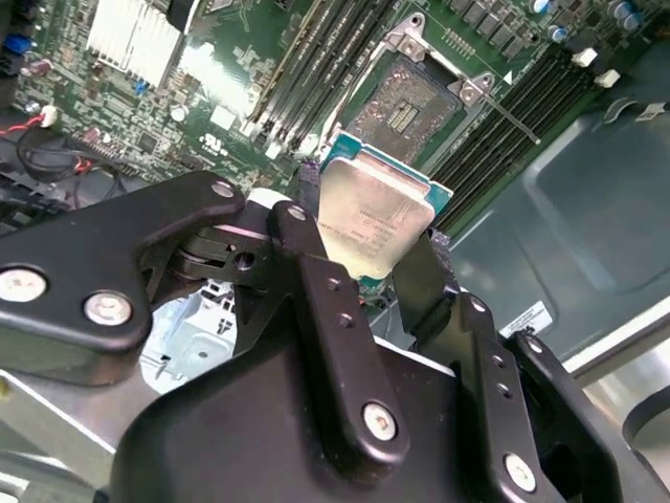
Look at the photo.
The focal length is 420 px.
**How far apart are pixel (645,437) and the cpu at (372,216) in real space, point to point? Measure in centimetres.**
30.2 centimetres

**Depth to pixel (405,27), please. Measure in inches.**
9.3 inches

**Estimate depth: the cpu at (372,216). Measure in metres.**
0.147 metres

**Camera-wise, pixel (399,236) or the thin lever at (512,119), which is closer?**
Pixel (399,236)

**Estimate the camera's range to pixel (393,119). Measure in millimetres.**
265 millimetres

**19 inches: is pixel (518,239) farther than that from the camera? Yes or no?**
No

